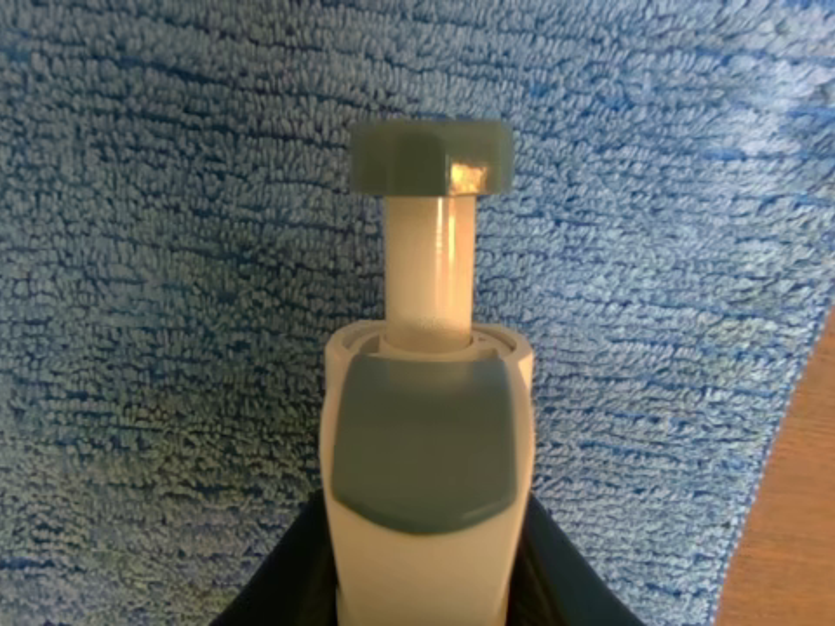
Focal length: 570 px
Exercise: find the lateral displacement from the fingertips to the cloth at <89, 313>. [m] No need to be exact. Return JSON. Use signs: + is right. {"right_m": -0.06}
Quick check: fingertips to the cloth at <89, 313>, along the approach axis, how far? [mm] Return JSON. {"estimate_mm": 17}
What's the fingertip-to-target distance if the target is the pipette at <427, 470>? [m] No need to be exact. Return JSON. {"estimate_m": 0.04}
